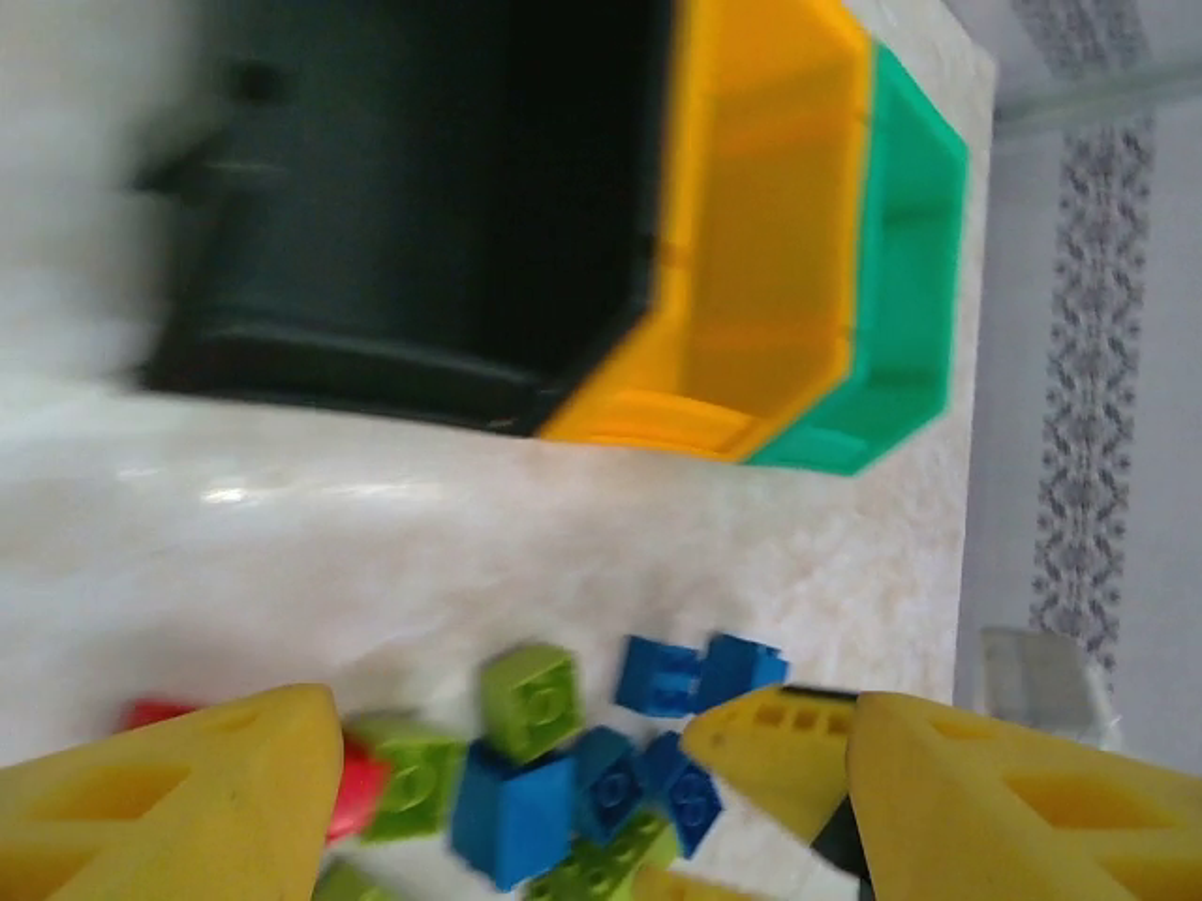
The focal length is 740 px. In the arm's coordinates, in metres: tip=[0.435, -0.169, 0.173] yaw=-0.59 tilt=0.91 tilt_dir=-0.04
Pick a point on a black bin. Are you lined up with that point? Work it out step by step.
Black bin: pixel (432, 207)
Spot straight below the gripper: (170, 571)
Error right in the picture ≈ 0.079 m
Error up in the picture ≈ 0.113 m
Picture right, in the arm's axes = (cos(yaw), sin(yaw)) = (cos(-0.59), sin(-0.59)) = (0.831, -0.556)
Picture up, in the arm's axes = (-sin(yaw), cos(yaw)) = (0.556, 0.831)
Move = error right · picture right + error up · picture up = 0.079 · (0.831, -0.556) + 0.113 · (0.556, 0.831) = (0.128, 0.050) m
New position = tip + move = (0.435, -0.169) + (0.128, 0.050) = (0.563, -0.119) m
Distance to move = √(0.128² + 0.050²) = 0.137 m
Lined up (within 0.02 m)? 0.137 ≥ 0.02, so no
